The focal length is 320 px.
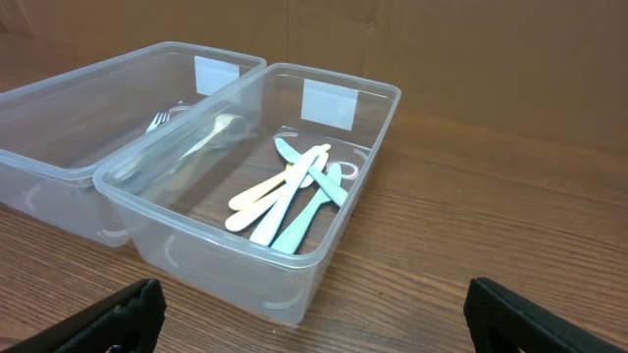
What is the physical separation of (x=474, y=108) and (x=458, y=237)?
316 millimetres

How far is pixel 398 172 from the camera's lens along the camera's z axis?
43.9 centimetres

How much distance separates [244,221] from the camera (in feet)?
1.086

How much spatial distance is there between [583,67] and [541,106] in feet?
0.246

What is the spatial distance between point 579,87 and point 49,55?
1036mm

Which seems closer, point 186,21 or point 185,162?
point 185,162

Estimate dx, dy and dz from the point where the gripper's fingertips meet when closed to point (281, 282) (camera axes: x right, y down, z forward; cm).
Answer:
(-1.9, 3.5, 11.1)

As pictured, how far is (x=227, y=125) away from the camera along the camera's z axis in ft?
1.316

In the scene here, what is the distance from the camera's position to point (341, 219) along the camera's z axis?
218 millimetres

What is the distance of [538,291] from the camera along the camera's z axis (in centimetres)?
29.5

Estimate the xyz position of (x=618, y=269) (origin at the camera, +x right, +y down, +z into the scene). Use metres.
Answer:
(0.317, 0.096, 0.325)

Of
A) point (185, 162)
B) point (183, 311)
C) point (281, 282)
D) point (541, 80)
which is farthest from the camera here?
point (541, 80)

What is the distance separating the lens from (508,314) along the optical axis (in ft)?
0.243

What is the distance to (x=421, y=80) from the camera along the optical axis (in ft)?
1.859

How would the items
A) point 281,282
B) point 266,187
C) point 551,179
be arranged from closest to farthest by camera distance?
1. point 281,282
2. point 266,187
3. point 551,179

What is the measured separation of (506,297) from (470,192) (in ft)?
1.214

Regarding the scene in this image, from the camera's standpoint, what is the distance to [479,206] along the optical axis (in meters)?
0.390

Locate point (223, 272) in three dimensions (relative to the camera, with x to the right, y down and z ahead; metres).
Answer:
(-0.063, 0.069, 0.227)

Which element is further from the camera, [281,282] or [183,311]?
[183,311]

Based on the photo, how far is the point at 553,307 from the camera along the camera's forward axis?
28.3 cm

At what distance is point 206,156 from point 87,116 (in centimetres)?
17.1

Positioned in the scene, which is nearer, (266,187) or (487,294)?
(487,294)

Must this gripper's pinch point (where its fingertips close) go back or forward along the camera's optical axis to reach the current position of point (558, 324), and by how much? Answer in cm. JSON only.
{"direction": "back", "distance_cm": 3.0}

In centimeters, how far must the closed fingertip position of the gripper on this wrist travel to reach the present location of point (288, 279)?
11.1

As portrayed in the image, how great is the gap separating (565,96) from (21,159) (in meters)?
0.702

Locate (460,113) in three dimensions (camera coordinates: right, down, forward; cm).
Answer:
(27.3, -11.4, 57.7)

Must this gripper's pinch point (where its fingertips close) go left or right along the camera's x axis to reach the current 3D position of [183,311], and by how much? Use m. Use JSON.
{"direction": "left", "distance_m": 0.103}
